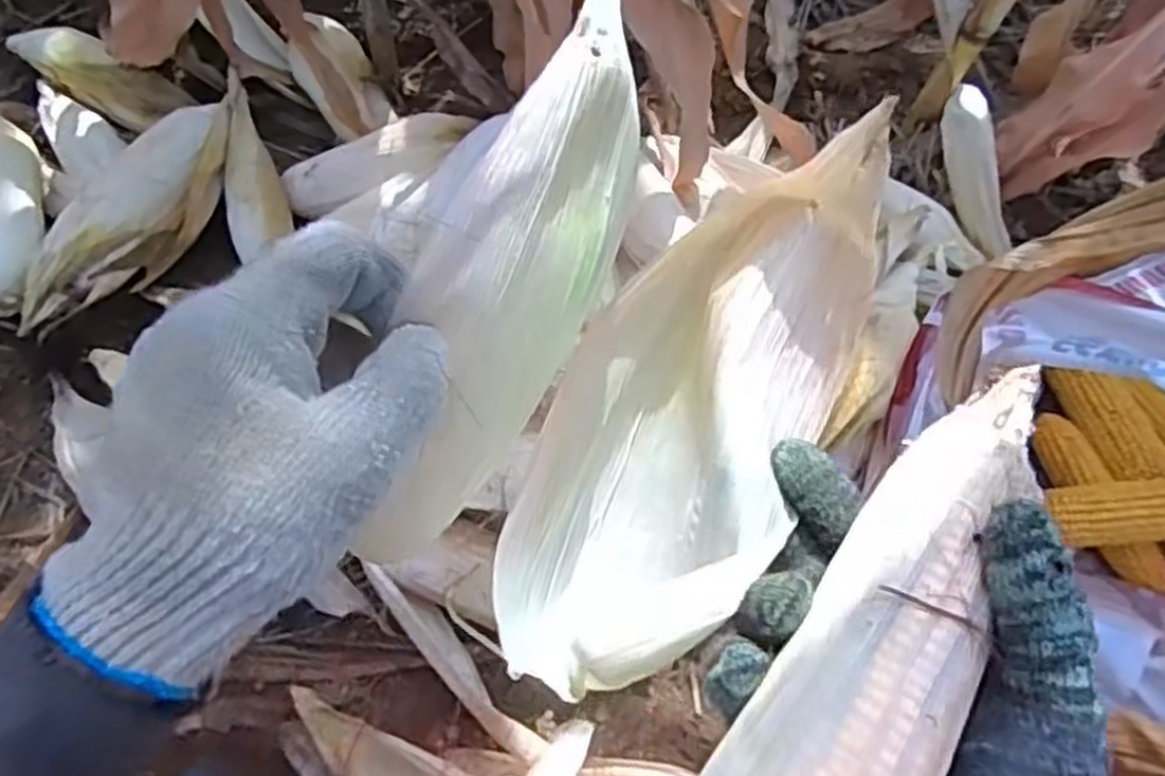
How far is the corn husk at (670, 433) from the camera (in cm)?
32.8
